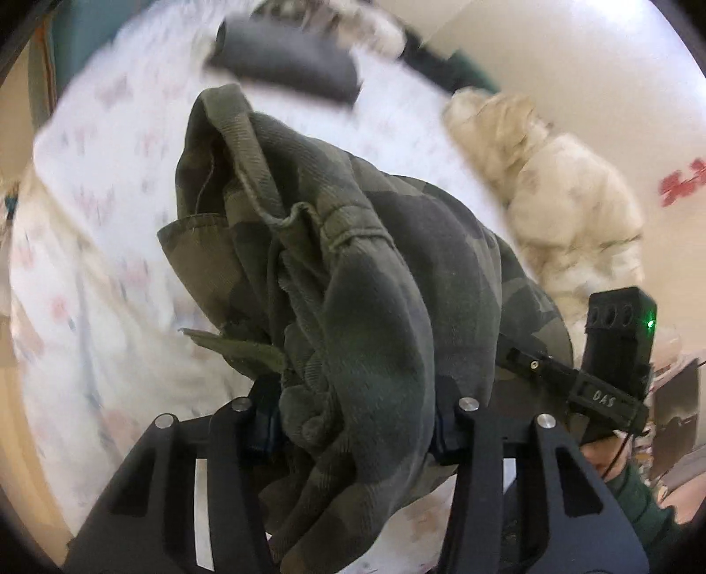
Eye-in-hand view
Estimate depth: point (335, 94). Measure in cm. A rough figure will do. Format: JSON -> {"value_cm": 39}
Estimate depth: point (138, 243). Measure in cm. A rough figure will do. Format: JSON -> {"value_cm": 18}
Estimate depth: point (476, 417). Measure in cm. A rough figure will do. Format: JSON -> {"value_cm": 7}
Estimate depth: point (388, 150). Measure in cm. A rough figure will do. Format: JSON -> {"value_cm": 45}
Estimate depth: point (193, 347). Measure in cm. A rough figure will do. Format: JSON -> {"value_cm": 18}
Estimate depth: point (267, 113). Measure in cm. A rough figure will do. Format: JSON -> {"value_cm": 32}
